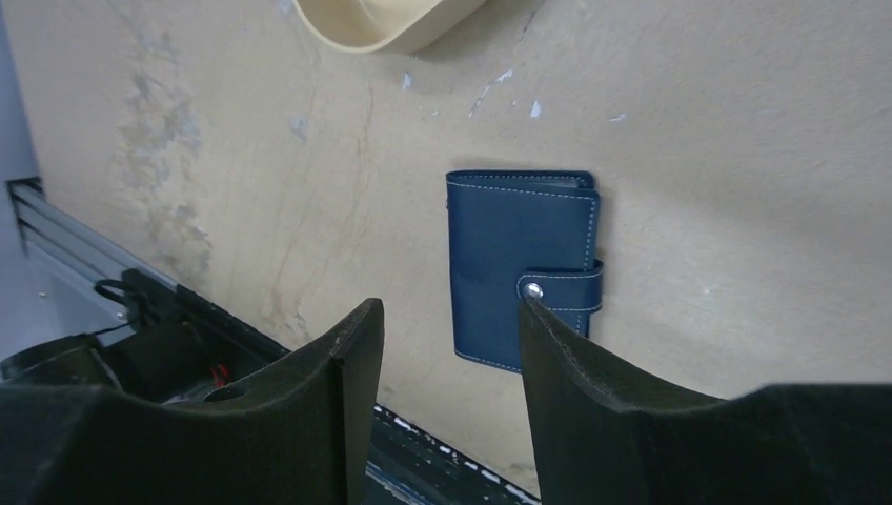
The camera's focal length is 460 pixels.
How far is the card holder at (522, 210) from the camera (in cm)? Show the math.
Physical size ≈ 7.8 cm
Edges: (451, 272), (602, 266)
Apparent size = √((602 − 451)² + (272 − 266)²) = 151 px
Depth = focal length × physical size ÷ apparent size = 460 × 7.8 ÷ 151 = 23.8 cm
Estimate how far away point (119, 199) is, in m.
0.405
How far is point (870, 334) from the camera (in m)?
0.182
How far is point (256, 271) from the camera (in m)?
0.350
